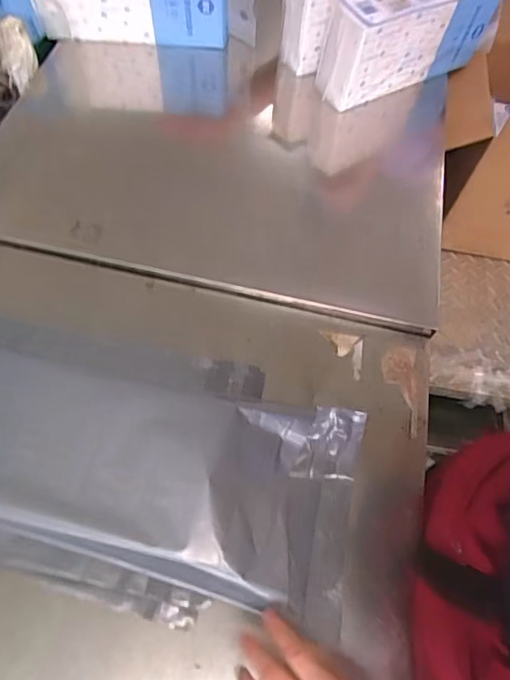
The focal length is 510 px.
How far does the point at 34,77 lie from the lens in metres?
0.818

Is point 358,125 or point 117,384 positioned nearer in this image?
point 117,384

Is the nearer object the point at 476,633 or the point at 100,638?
the point at 476,633

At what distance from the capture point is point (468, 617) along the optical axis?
1.382ft

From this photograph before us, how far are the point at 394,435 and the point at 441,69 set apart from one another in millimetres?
701

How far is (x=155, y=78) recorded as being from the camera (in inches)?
37.01

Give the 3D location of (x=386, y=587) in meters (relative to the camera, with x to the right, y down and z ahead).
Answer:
(0.144, 0.265, 0.577)

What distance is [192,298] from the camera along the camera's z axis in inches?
27.98

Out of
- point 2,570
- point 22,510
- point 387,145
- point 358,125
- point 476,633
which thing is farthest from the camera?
point 387,145

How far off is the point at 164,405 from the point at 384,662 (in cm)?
33.9

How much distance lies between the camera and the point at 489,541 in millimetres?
427

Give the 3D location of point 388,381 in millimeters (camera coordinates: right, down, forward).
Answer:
(178, 53, 678)

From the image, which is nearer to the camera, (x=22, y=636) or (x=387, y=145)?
(x=22, y=636)

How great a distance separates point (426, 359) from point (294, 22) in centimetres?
60.1

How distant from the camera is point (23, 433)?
0.513m

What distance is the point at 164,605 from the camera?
1.795 ft

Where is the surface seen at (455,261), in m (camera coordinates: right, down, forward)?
(0.453, -0.181, 1.127)

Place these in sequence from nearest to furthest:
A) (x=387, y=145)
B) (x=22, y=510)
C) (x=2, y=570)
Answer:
(x=22, y=510), (x=2, y=570), (x=387, y=145)

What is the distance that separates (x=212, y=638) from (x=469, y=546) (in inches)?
11.14

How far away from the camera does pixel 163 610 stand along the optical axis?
1.789ft

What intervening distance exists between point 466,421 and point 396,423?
0.981 m

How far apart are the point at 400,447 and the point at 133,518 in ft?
1.076

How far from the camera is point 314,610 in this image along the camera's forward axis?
1.788 feet
